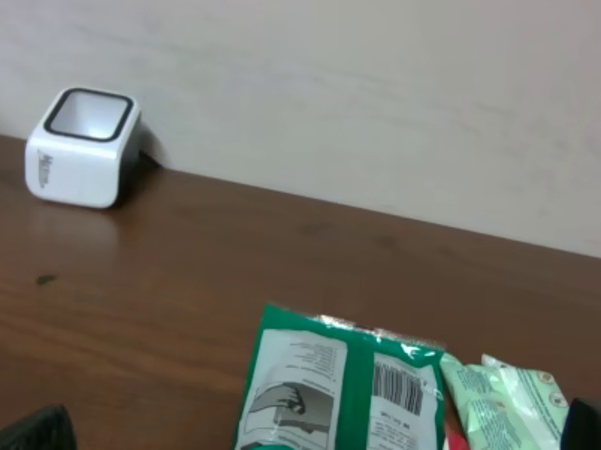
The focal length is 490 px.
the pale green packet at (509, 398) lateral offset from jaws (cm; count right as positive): 13.6
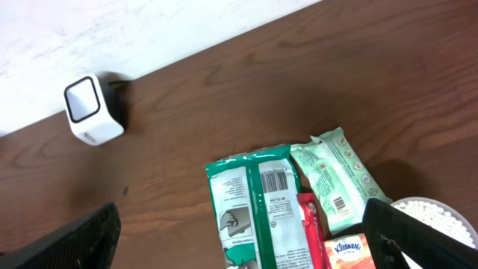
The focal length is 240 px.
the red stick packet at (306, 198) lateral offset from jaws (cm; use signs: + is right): 9.6
